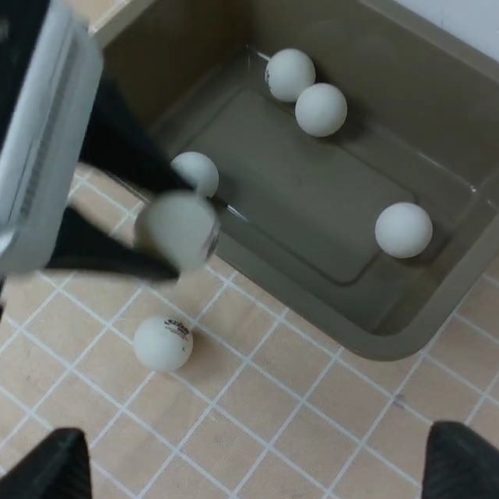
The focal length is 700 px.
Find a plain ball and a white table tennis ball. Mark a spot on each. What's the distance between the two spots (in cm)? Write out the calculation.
Plain ball: at (321, 107), depth: about 53.8 cm
White table tennis ball: at (403, 228), depth: about 50.2 cm
Gap across the image: about 11.0 cm
Depth gap = 53.8 - 50.2 = 3.6 cm
Distance = sqrt(gap across the image^2 + depth gap^2) = sqrt(11.0^2 + 3.6^2) = 11.6 cm
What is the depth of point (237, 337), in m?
0.504
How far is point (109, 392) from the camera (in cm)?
48.9
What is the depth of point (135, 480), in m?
0.466
